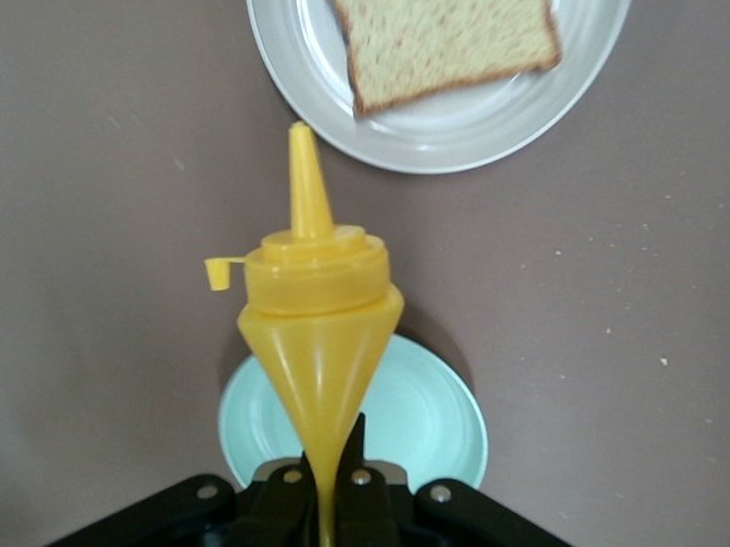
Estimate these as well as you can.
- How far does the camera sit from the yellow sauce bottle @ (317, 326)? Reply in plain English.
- I'd estimate 11.5 cm.
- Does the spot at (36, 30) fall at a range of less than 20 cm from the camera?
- No.
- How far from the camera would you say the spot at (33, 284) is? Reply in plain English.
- Close to 37.1 cm.
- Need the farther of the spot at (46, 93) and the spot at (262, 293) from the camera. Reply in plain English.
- The spot at (46, 93), it's more distant.
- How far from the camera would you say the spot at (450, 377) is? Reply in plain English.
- Roughly 33.3 cm.
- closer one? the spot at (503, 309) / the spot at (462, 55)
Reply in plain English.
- That's the spot at (462, 55).
